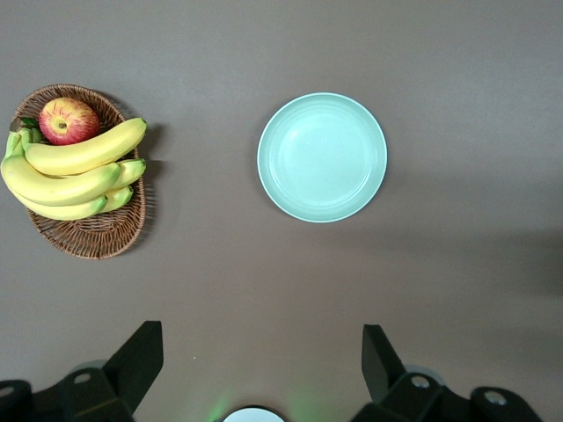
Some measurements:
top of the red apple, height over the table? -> 74 mm
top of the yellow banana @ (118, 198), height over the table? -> 58 mm
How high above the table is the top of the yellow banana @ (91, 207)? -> 89 mm
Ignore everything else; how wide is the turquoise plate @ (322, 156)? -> 201 mm
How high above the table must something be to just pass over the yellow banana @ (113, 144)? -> 90 mm
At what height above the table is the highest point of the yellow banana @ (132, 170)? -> 67 mm
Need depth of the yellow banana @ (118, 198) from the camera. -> 528 mm
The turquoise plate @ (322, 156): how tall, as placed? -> 18 mm
